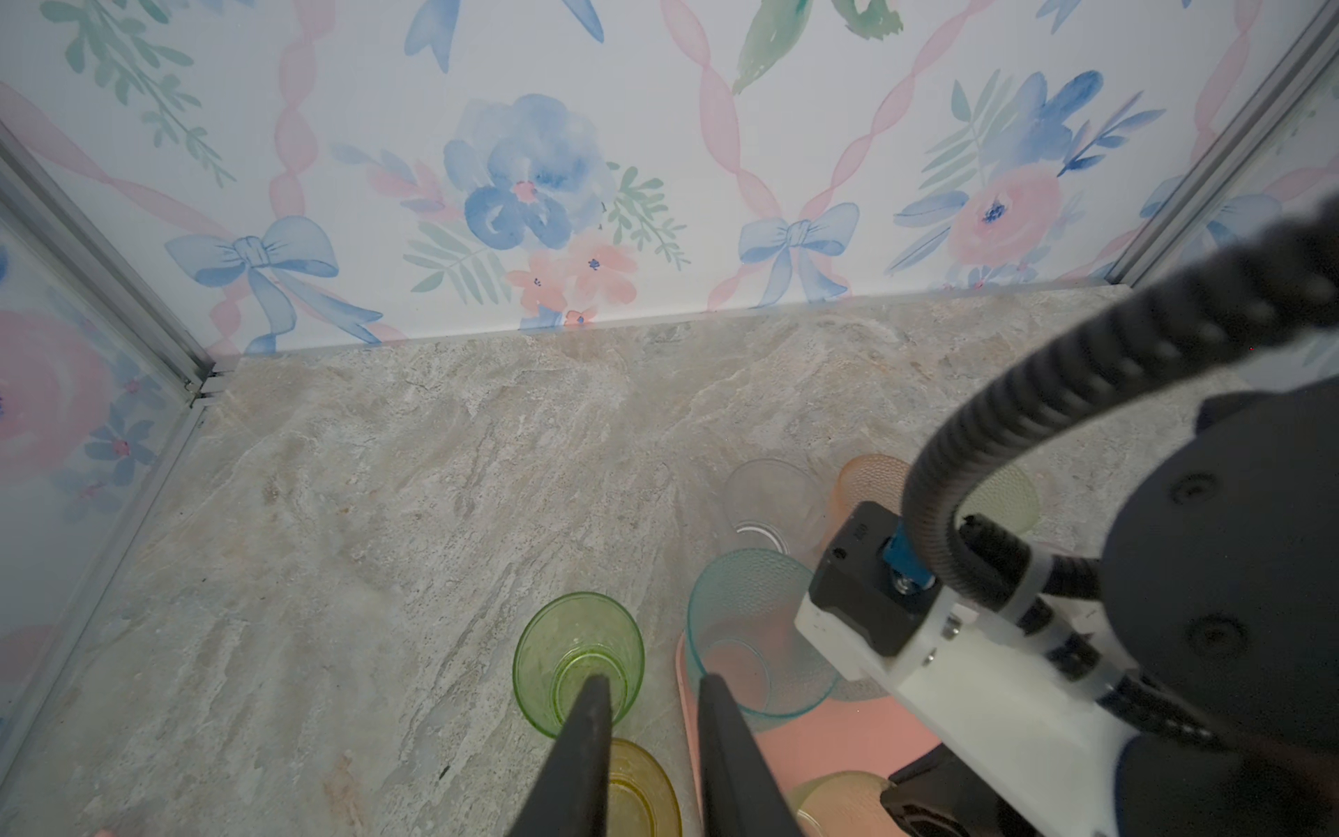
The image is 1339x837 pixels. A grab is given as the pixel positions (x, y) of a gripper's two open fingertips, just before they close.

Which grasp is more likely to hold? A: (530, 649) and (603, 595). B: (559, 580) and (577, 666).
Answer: B

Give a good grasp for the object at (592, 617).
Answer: [[509, 705], [646, 631]]

